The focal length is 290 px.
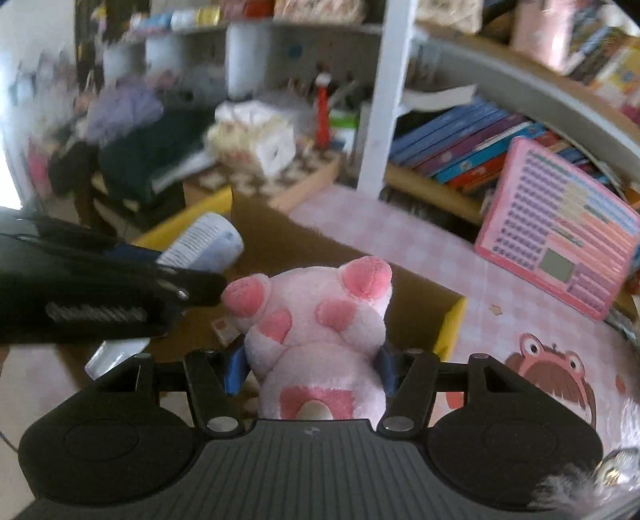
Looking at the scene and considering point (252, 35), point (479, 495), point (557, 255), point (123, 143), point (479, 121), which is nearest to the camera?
point (479, 495)

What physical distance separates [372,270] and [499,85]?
66.3 cm

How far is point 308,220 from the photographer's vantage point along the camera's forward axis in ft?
1.505

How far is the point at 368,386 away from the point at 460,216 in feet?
1.553

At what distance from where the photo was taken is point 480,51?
11.89 inches

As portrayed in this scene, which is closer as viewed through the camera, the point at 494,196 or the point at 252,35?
the point at 494,196

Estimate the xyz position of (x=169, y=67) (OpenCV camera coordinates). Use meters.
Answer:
(-0.479, -0.685, 0.779)

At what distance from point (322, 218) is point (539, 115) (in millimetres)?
547

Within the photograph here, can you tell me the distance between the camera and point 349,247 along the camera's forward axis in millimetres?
239

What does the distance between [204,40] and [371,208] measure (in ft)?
3.042

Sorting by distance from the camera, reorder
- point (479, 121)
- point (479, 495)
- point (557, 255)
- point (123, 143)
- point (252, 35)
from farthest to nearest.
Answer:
point (252, 35) > point (123, 143) > point (479, 121) > point (557, 255) > point (479, 495)

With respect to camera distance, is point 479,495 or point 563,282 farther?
point 563,282

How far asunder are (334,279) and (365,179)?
434mm

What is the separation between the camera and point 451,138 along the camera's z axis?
46.8 centimetres

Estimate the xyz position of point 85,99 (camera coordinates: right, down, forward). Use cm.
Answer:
(-151.4, -113.5, 136.1)

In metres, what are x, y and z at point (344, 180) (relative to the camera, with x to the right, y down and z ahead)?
(0.070, -0.171, 0.574)

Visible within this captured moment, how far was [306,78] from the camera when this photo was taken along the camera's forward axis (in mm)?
727

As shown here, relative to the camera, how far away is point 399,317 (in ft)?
0.809

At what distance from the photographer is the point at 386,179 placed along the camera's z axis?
528mm

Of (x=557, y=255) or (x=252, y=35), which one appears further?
(x=252, y=35)

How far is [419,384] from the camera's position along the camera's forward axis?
0.238ft

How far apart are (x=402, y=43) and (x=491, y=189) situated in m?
0.295

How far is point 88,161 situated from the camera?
1.609ft
